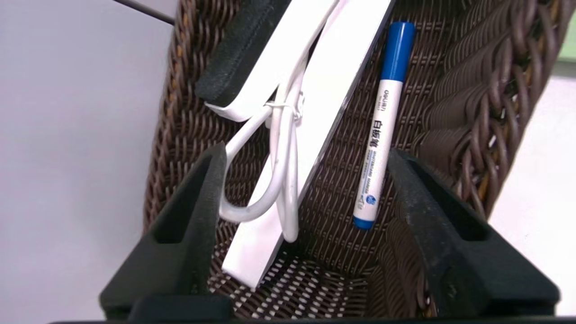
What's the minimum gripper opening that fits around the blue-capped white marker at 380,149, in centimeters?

Approx. 1.6 centimeters

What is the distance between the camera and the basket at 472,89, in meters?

Approx. 0.130 meters

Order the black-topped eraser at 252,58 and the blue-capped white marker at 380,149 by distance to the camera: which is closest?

The black-topped eraser

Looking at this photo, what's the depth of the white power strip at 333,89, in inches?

Approx. 6.9 inches

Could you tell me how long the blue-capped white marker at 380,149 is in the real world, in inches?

Approx. 6.1 inches

